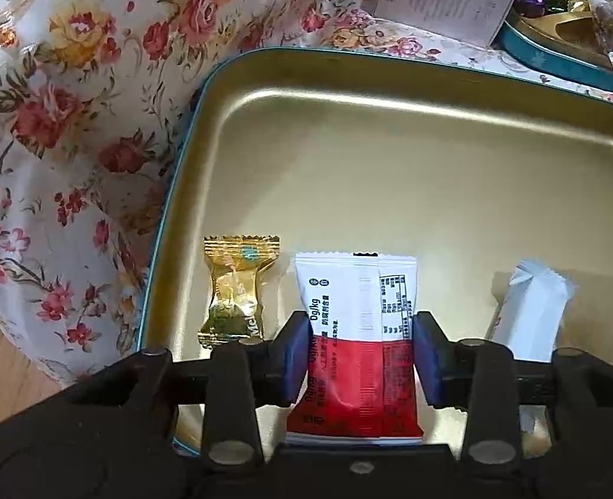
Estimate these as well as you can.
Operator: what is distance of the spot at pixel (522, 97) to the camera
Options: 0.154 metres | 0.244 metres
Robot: 0.244 metres
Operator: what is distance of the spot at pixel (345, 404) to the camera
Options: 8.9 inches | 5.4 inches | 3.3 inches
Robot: 5.4 inches
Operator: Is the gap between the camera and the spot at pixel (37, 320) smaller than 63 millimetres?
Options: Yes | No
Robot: No
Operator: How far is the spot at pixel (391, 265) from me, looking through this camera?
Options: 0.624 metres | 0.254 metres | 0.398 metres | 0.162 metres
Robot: 0.162 metres
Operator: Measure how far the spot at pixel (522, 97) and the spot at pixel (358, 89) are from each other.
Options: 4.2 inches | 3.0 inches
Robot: 4.2 inches
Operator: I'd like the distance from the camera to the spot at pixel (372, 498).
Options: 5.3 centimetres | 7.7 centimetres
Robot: 5.3 centimetres
